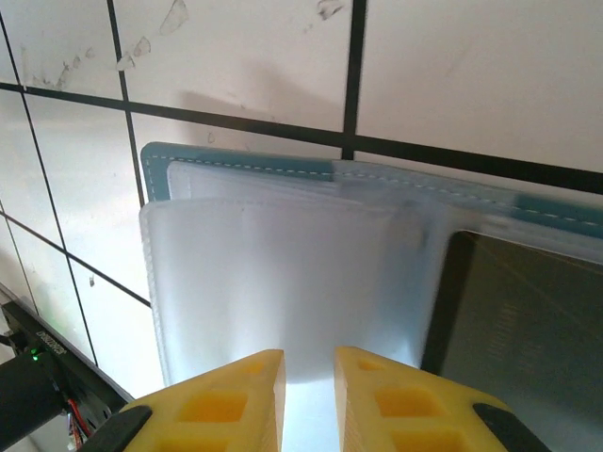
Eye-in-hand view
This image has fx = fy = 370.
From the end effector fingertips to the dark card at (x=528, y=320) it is 5 centimetres.
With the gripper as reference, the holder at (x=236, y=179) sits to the left.
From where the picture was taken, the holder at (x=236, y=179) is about 9 centimetres away.
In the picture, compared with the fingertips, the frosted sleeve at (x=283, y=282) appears higher.
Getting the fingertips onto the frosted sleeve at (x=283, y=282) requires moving 1 centimetre to the left, 2 centimetres up and 1 centimetre forward.
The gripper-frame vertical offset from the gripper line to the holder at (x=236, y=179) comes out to 4 centimetres up.
